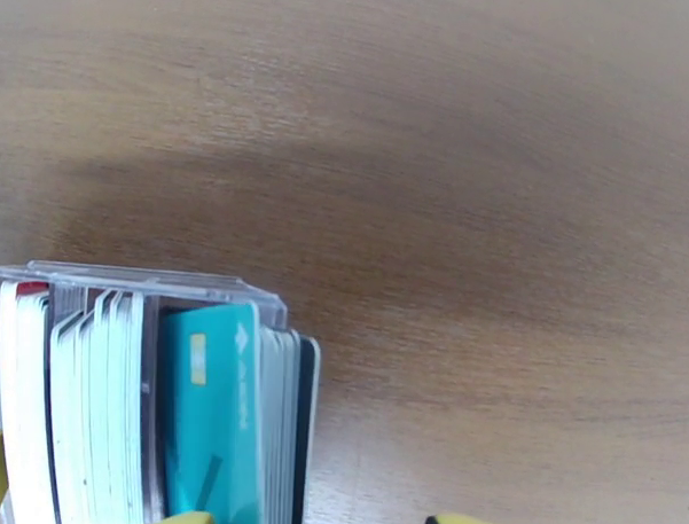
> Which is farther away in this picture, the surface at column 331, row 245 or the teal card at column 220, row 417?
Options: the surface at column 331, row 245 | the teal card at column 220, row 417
the surface at column 331, row 245
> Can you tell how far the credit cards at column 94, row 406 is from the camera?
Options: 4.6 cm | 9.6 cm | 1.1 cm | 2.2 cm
9.6 cm
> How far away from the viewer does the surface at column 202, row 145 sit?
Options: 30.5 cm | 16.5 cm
16.5 cm
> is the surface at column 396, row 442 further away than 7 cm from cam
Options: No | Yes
Yes
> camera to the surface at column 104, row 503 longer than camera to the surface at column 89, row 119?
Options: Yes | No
No
